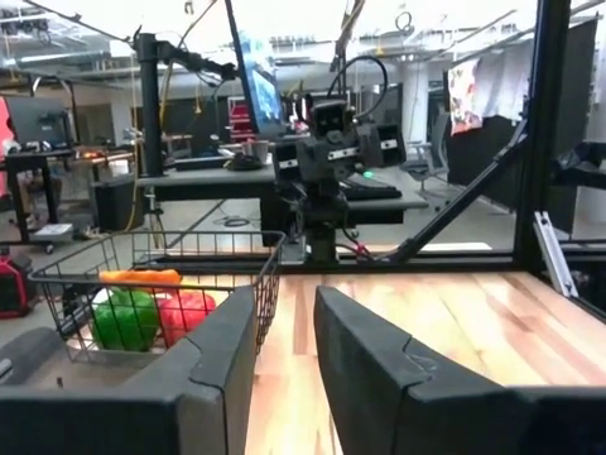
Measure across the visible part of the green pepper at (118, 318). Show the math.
Real span ≈ 7.6 cm
Opposite edges: (95, 317), (158, 322)
Span in pixels = √((158 − 95)² + (322 − 317)²) = 63 px
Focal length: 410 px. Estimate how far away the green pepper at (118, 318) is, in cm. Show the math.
Distance from the camera = focal length × real span ÷ span in pixels = 410 × 7.6 ÷ 63 = 49.5 cm
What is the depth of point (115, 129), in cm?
476.7
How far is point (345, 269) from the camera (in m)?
0.73
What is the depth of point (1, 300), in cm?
250.0
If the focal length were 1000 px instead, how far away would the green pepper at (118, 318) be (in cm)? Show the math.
Distance from the camera = focal length × real span ÷ span in pixels = 1000 × 7.6 ÷ 63 = 120.6 cm
